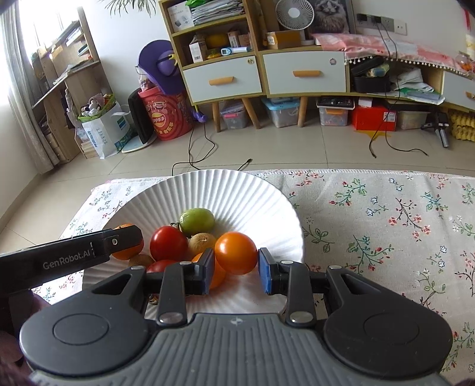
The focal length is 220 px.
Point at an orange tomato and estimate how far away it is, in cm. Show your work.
Location: (236, 254)
Endpoints: (221, 236), (252, 270)
Span in the image = √((252 − 221)² + (270 − 236)²) = 46 px
Real span ≈ 2.9 cm
Depth = focal length × real span / span in the image = 220 × 2.9 / 46 = 13.9 cm
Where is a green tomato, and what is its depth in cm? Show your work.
Location: (196, 220)
Endpoints: (180, 225), (213, 217)
Span in the image = √((213 − 180)² + (225 − 217)²) = 34 px
Real span ≈ 3.3 cm
Depth = focal length × real span / span in the image = 220 × 3.3 / 34 = 21.4 cm
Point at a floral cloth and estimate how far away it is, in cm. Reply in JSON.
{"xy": [401, 229], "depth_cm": 18.0}
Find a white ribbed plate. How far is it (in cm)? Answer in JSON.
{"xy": [245, 204], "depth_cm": 21.6}
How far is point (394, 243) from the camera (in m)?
0.174
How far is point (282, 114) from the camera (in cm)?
101.6
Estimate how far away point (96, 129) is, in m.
1.197
